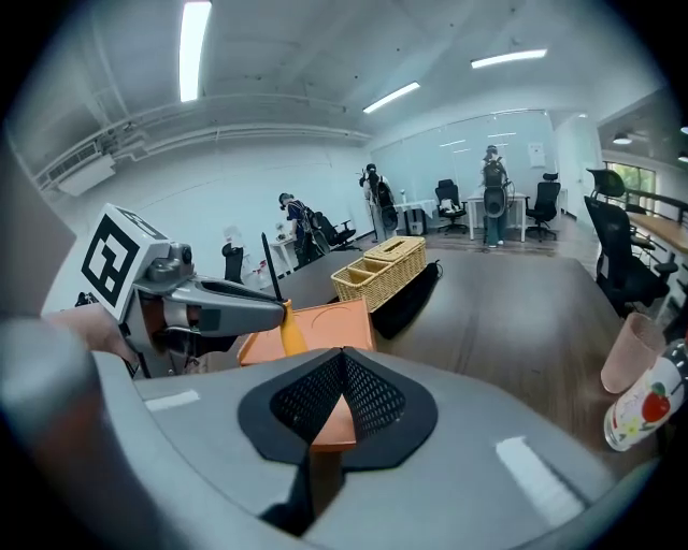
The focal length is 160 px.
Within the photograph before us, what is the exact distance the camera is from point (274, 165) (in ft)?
8.85

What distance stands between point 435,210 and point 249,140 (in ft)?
13.13

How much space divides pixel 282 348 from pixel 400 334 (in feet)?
0.75

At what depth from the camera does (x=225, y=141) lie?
2015 mm

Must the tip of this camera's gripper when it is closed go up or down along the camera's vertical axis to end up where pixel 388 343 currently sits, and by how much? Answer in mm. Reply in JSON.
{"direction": "down", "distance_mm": 92}

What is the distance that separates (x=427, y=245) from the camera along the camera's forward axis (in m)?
2.74

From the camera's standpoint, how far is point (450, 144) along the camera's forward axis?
2.49 m

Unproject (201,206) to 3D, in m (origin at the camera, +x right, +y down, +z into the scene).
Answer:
(-2.329, -1.014, 2.011)

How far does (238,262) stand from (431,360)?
90.95 inches

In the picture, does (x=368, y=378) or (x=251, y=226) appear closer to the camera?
(x=368, y=378)

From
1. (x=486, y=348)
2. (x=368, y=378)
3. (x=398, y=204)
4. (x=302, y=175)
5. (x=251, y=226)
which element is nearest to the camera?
(x=368, y=378)

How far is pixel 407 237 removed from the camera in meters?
0.53

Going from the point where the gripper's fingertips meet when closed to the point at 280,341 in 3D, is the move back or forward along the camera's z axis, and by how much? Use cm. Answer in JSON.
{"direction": "forward", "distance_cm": 17.2}

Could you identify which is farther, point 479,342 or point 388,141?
point 388,141

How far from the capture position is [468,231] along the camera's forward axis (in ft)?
8.91

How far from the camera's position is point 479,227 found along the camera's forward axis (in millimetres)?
2609

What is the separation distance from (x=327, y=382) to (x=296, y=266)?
322.1 centimetres

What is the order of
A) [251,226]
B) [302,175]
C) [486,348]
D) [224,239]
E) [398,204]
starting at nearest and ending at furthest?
[486,348], [224,239], [251,226], [302,175], [398,204]

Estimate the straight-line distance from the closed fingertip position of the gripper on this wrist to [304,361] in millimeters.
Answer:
28

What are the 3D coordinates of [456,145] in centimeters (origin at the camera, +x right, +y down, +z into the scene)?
(223.6, -251.6, 242.7)

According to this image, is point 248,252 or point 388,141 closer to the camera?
point 248,252

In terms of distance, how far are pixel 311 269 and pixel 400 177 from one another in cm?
392.4

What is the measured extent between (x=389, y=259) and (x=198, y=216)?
3055 millimetres

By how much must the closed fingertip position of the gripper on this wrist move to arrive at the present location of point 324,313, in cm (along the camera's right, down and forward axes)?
(-3.8, 3.8, 22.3)

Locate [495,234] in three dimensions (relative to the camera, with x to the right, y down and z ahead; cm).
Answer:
(222.2, -51.9, 189.0)

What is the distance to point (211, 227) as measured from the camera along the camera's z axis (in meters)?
2.16

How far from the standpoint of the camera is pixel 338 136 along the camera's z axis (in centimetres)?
323.1
